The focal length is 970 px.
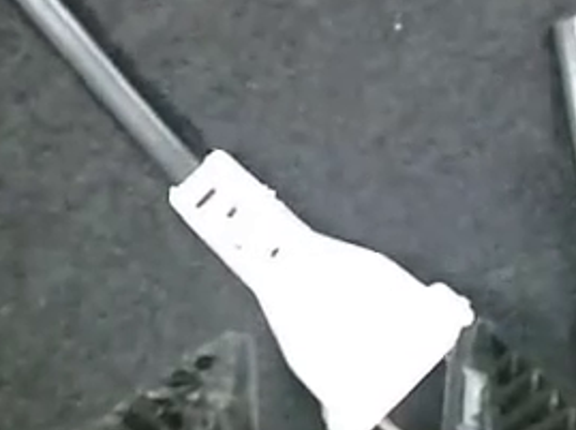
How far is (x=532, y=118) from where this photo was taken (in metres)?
0.125

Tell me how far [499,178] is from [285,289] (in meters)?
0.032

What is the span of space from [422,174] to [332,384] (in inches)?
1.17

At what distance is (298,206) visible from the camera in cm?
12.7

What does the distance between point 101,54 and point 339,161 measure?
0.033m

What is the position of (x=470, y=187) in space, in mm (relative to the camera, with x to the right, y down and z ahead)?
(24, -4, 127)

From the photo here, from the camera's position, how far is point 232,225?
126mm

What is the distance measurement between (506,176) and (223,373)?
0.045 meters

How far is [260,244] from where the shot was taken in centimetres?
12.6

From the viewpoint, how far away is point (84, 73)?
4.83 inches

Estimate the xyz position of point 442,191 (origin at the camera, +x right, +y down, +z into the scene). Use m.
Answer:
(0.020, -0.003, 0.127)

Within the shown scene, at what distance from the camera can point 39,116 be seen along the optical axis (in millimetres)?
125

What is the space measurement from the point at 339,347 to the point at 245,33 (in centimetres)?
4.2

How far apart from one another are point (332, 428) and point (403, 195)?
1.25 inches

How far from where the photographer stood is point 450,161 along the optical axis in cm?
12.6

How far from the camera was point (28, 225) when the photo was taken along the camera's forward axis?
0.419 feet

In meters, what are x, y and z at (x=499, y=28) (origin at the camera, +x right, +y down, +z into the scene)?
(0.027, -0.023, 0.122)

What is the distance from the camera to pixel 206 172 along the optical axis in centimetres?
12.5
